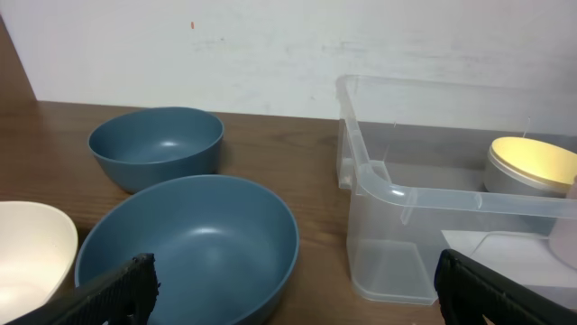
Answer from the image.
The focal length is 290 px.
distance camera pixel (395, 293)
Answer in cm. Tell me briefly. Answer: Somewhere near 26.2 cm.
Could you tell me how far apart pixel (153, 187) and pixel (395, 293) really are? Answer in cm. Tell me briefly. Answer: ~24.8 cm
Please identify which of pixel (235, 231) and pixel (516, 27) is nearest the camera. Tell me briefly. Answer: Looks like pixel (235, 231).
